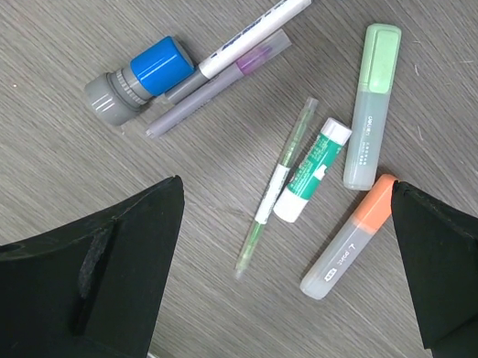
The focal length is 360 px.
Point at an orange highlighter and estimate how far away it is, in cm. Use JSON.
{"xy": [369, 216], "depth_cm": 26.9}
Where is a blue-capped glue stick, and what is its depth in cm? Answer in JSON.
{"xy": [119, 94], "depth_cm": 21.9}
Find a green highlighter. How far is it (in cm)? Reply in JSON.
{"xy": [384, 37], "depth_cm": 23.5}
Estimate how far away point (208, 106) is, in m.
0.254
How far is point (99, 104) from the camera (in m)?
0.217
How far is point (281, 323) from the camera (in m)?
0.308
